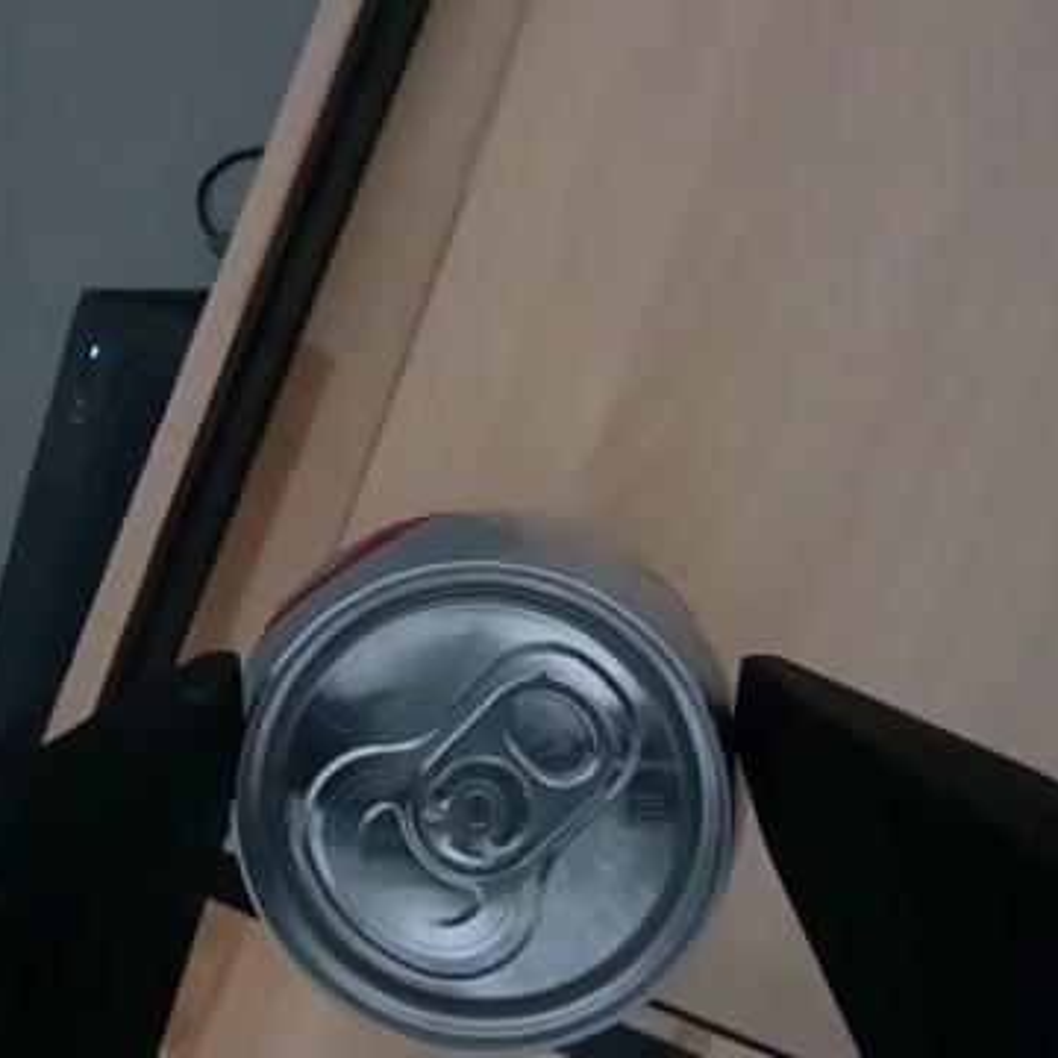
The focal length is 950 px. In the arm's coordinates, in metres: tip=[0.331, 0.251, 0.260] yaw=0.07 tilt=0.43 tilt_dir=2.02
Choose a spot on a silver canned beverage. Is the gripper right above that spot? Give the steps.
Silver canned beverage: pixel (477, 780)
Going straight down, the gripper lands at: (500, 704)
Gap right in the picture ≈ -0.002 m
Gap up in the picture ≈ -0.007 m
Picture right, in the arm's axes = (cos(yaw), sin(yaw)) = (cos(0.07), sin(0.07)) = (0.998, 0.070)
Picture up, in the arm's axes = (-sin(yaw), cos(yaw)) = (-0.070, 0.998)
Move = gap right × picture right + gap up × picture up = -0.002 × (0.998, 0.070) + (-0.007) × (-0.070, 0.998) = (-0.002, -0.007) m
New position = tip + move = (0.331, 0.251) + (-0.002, -0.007) = (0.329, 0.244) m
Distance to move = √((-0.002)² + (-0.007)²) = 0.007 m
Lined up (within 0.02 m)? 0.007 < 0.02, so yes
